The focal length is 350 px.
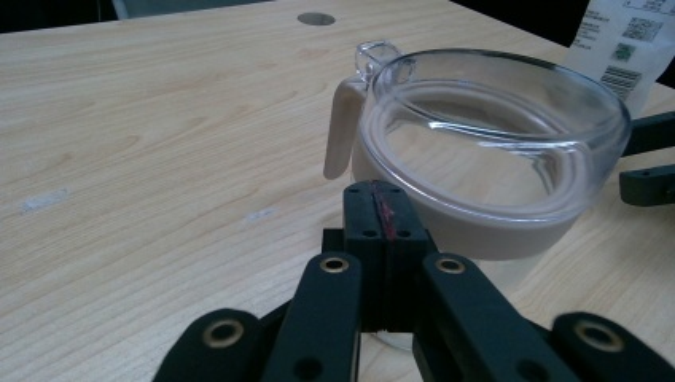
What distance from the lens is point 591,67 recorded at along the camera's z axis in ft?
0.992

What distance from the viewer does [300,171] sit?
0.238 meters

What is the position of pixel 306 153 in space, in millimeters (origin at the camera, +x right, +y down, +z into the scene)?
(-23, -28, 253)

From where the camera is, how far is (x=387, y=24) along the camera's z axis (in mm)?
455

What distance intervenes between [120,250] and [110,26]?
0.322m

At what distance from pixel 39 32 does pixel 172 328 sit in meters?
0.382

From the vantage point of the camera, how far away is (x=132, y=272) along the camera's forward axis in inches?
6.86

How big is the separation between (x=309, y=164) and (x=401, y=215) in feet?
0.523

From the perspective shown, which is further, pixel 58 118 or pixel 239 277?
pixel 58 118

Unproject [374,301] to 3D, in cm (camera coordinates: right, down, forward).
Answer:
(0.9, 2.7, 8.4)

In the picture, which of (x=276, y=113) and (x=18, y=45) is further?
(x=18, y=45)

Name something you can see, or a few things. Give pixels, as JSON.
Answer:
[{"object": "pale seal band", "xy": [478, 231]}]

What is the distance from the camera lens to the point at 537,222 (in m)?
0.102

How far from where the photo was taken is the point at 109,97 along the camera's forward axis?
0.282 m

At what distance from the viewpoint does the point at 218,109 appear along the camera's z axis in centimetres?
28.4

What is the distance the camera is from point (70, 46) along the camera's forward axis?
0.338 meters

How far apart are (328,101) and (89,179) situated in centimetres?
18.8

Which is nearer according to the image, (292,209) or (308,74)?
(292,209)
